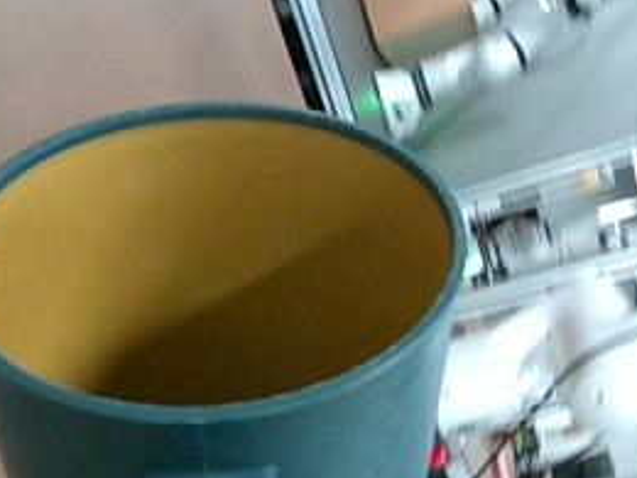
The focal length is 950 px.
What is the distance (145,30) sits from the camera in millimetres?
960

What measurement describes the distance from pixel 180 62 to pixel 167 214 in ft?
2.92

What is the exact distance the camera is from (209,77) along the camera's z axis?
3.739 ft

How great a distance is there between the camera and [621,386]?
1014 mm

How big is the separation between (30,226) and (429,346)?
7.5cm

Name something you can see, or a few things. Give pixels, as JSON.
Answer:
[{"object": "cup", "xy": [207, 403]}]

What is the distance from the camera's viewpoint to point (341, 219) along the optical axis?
17.7cm

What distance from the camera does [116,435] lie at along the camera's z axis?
0.12 m

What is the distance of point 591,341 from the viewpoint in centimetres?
104.4

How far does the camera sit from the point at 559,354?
107.2cm

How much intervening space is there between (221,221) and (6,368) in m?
0.07

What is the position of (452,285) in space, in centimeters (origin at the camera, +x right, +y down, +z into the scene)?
(2.0, 0.7, 14.4)

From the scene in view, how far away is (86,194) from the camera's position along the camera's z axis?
172mm

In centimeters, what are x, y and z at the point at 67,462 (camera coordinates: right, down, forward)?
(-3.4, 3.0, 12.5)

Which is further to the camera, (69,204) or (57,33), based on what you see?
(57,33)

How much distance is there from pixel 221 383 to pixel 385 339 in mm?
43

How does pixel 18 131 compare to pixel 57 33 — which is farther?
pixel 57 33
